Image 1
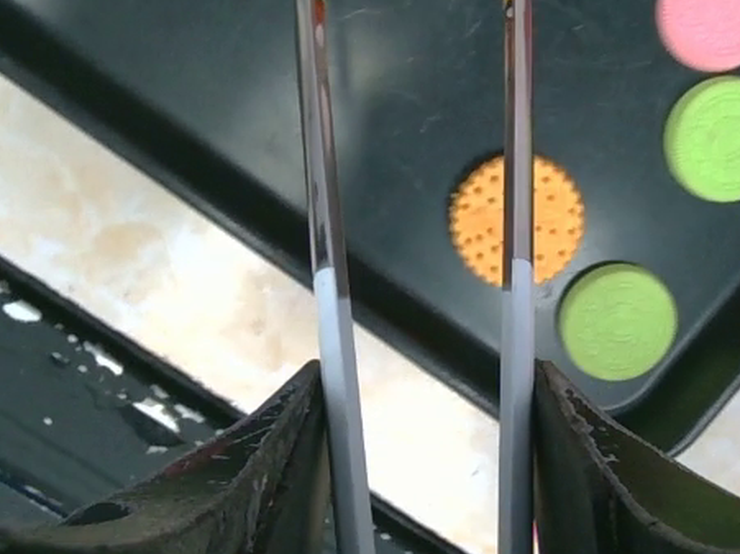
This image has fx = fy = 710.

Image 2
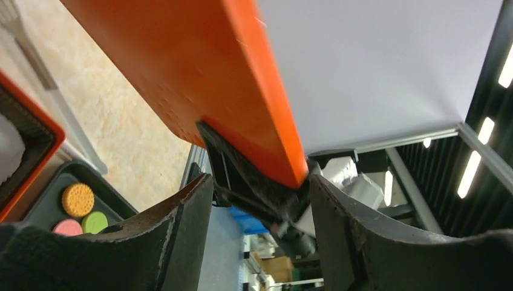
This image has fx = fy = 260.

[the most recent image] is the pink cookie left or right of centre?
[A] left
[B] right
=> A
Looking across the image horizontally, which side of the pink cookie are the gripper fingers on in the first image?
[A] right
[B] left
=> B
